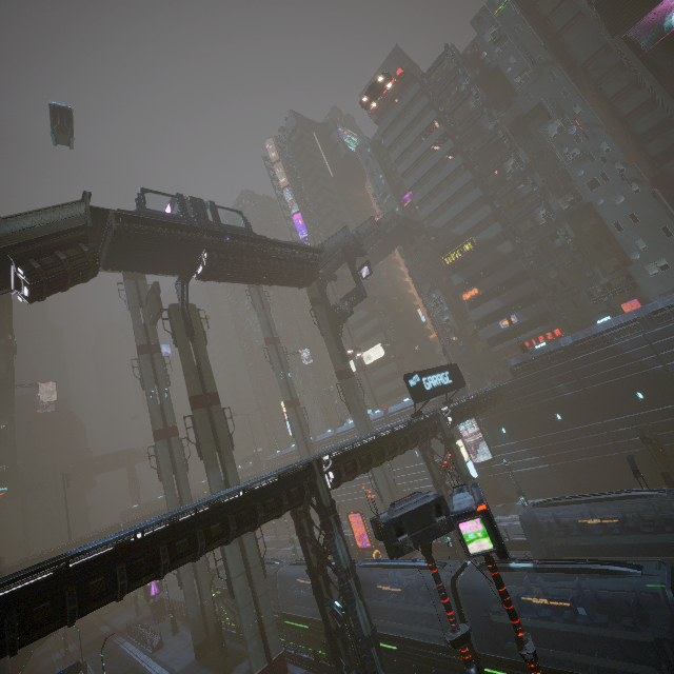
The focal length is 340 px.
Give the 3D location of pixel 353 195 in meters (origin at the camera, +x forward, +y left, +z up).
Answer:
(78.81, -3.82, 33.13)

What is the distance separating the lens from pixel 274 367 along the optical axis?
1763 inches

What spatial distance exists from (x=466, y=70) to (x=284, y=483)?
61.2 meters

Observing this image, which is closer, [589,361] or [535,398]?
[589,361]

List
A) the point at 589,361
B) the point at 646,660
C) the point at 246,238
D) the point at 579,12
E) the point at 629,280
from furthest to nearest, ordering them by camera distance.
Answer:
the point at 579,12 → the point at 629,280 → the point at 589,361 → the point at 246,238 → the point at 646,660

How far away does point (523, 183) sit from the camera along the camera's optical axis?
149 ft

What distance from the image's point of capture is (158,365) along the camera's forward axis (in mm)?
35250

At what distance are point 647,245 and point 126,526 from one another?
3227 inches

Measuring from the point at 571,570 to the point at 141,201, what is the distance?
30.8m

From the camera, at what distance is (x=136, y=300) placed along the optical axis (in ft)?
121

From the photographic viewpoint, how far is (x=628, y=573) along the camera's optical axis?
11.8m

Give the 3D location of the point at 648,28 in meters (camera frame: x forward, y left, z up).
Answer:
(46.75, -43.17, 42.73)

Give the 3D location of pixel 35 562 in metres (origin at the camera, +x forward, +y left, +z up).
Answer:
(46.97, 42.05, -31.48)

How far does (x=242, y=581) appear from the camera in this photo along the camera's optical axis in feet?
73.4

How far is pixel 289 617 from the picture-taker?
25062 mm

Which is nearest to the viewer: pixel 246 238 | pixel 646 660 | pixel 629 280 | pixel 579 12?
pixel 646 660

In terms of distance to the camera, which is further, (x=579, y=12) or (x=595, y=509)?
(x=579, y=12)

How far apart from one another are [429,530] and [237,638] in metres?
26.6

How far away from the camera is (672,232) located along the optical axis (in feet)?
117

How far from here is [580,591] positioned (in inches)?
535

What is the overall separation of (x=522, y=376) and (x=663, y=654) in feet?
84.5

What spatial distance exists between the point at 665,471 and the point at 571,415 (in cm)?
839

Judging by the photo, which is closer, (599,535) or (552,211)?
(599,535)
